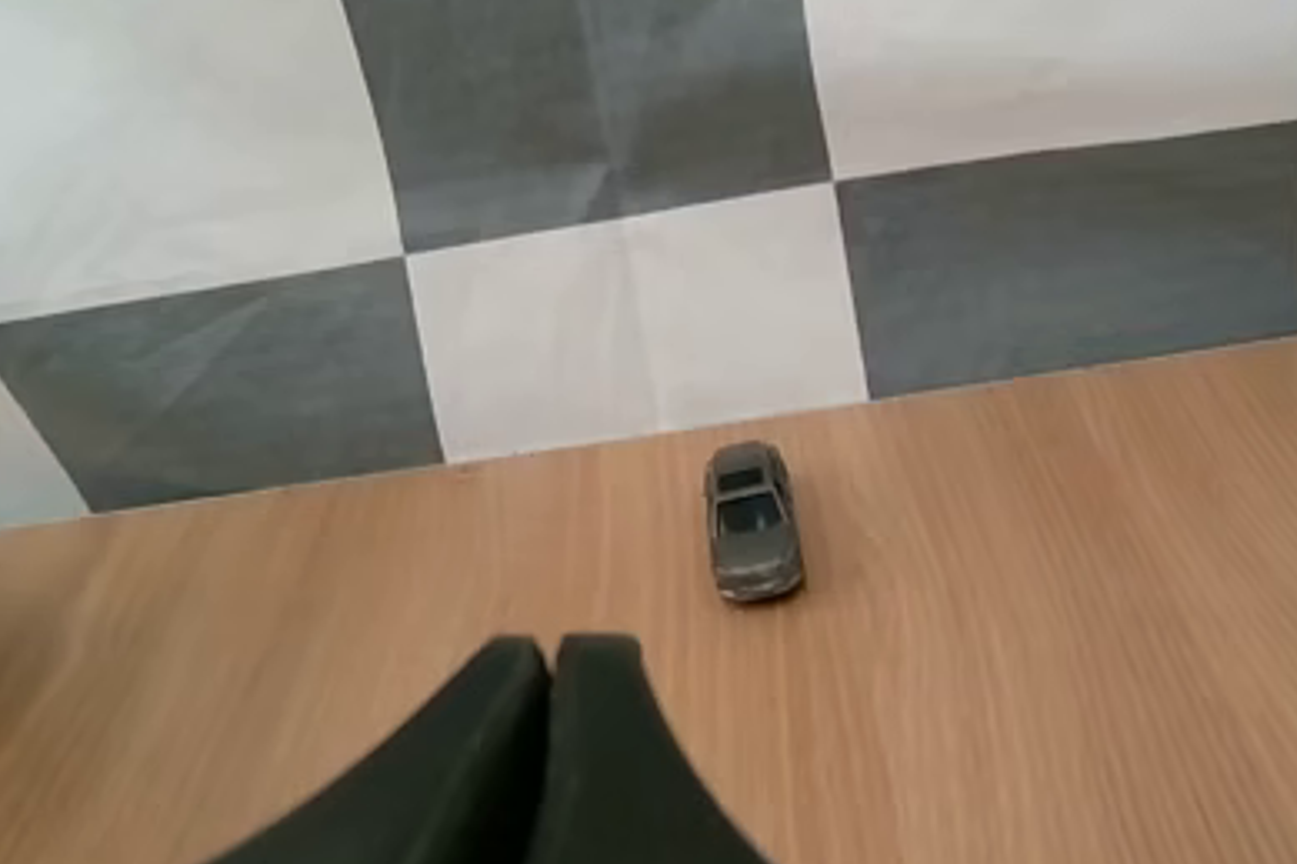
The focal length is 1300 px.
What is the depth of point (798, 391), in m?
0.467
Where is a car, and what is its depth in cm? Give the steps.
Location: (755, 555)
Edges: (709, 528), (795, 515)
Apparent span = sqrt((795 - 709)^2 + (528 - 515)^2) = 87 px
True span: about 2.5 cm
Distance = focal length * true span / apparent span = 1300 * 2.5 / 87 = 37.4 cm
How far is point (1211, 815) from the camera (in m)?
0.280
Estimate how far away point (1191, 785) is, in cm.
28.8
